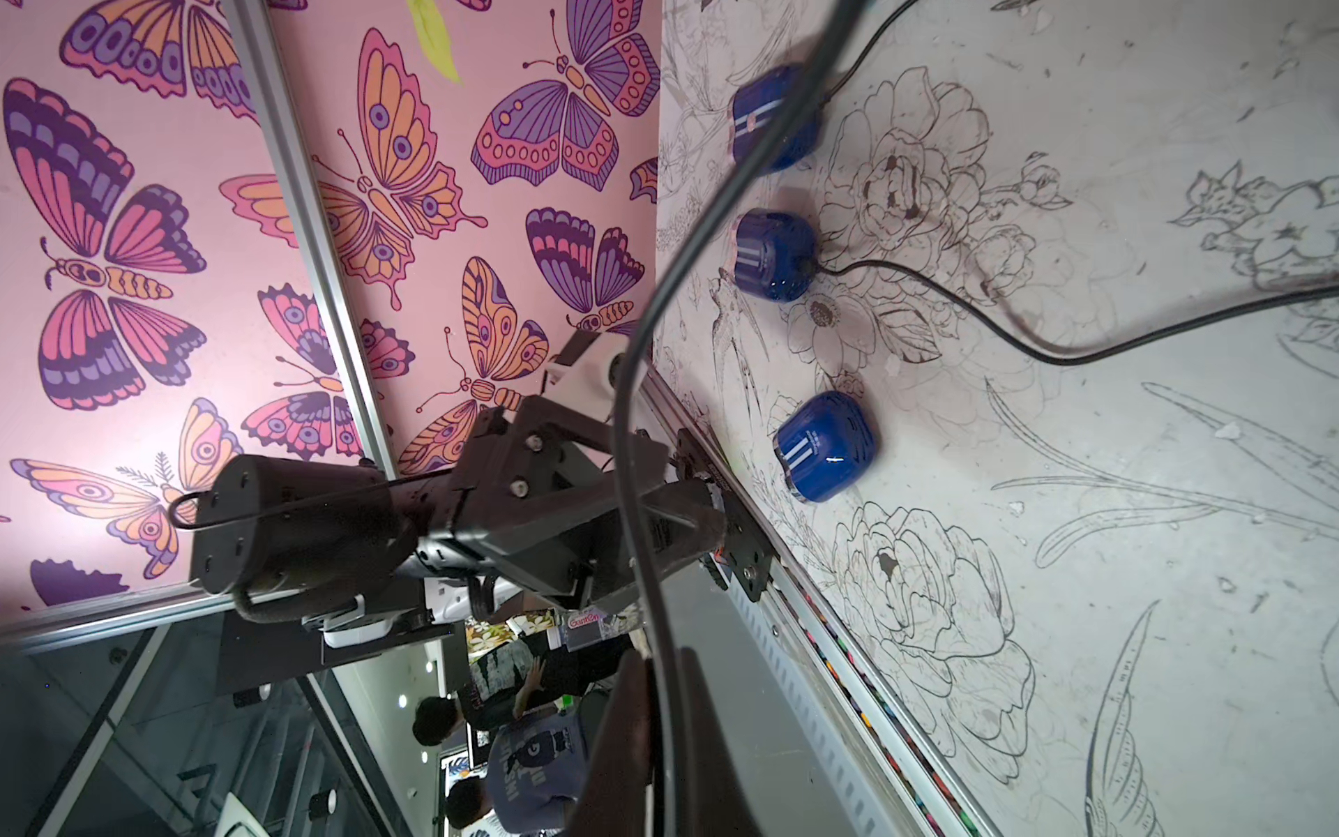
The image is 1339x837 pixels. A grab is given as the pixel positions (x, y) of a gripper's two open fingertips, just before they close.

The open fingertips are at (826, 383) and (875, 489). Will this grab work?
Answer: Yes

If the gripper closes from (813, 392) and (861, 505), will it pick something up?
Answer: Yes

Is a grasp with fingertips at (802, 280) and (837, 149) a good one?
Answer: No

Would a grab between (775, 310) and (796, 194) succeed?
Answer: Yes

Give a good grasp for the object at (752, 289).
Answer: [[780, 312], [794, 193]]

